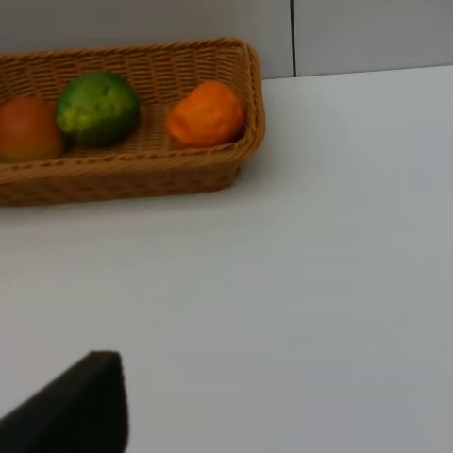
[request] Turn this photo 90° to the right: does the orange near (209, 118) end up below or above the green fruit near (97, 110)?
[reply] below
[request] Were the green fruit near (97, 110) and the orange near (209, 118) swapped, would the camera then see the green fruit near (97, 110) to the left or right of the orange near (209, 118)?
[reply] right
